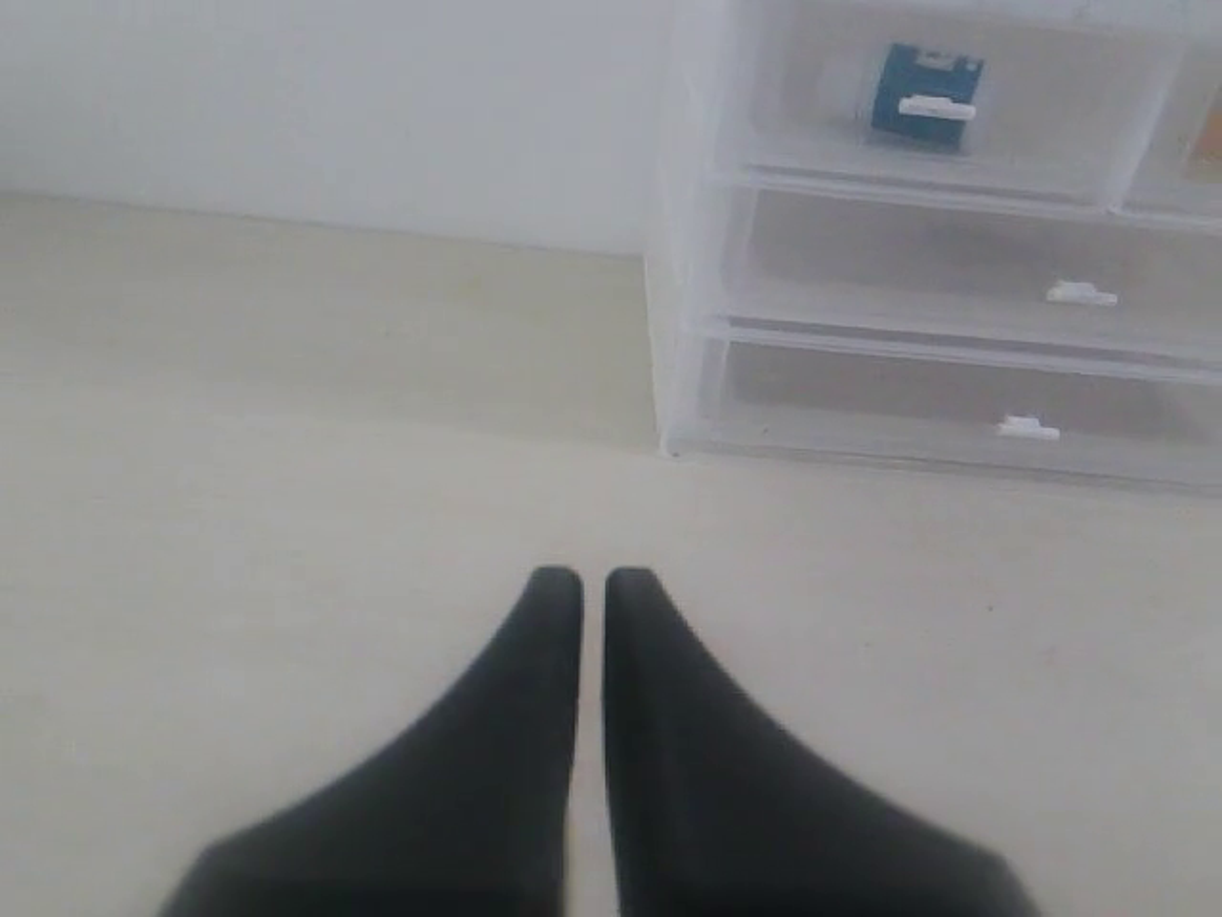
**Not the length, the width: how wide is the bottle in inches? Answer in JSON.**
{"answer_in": 1.6}

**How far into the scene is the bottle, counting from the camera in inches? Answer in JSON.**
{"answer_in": 15.6}

